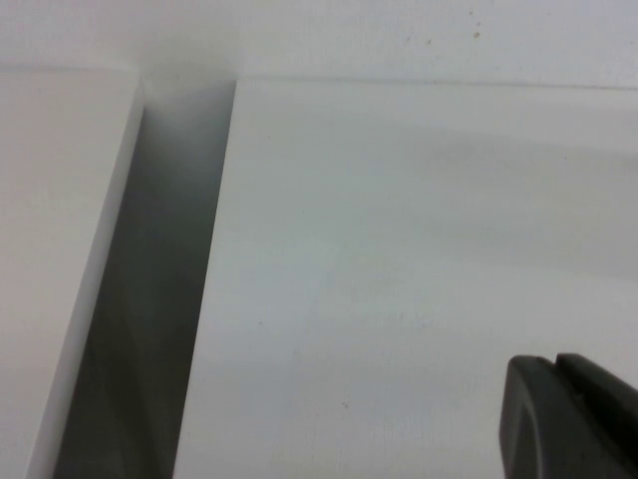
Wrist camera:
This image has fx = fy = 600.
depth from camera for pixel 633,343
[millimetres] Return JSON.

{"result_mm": 335}

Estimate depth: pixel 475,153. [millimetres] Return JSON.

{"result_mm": 496}

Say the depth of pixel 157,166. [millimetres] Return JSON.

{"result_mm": 630}

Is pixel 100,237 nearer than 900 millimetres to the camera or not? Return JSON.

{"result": true}

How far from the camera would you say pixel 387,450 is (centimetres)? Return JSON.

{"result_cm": 28.5}

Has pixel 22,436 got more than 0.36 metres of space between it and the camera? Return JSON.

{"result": false}

